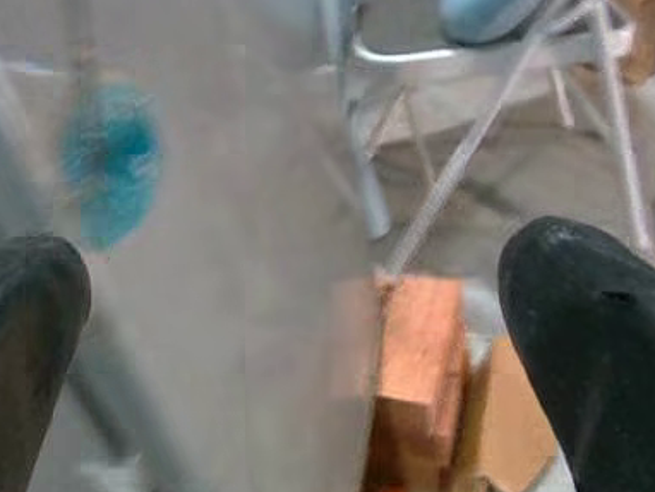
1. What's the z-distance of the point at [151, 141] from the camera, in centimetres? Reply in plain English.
The point at [151, 141] sits 31.5 centimetres from the camera.
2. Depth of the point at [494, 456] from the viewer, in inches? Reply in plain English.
The estimated depth of the point at [494, 456] from the camera is 33.7 inches.
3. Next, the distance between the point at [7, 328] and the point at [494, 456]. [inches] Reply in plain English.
Straight-line distance, the point at [7, 328] to the point at [494, 456]: 33.6 inches.
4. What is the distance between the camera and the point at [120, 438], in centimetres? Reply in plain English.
In camera coordinates, the point at [120, 438] has a depth of 33.2 centimetres.
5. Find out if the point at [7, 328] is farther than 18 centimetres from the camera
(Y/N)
N
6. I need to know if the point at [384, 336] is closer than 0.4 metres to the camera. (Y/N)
N
